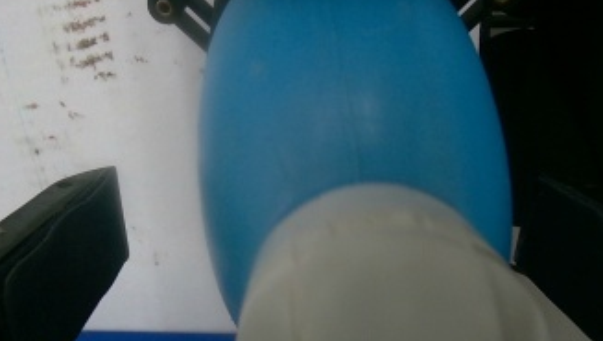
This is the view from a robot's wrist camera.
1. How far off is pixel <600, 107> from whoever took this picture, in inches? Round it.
13
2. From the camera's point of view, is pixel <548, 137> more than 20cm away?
yep
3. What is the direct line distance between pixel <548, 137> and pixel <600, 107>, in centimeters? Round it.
4
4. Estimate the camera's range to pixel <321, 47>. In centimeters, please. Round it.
7
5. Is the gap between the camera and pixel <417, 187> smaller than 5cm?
nope
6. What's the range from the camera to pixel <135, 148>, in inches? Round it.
10
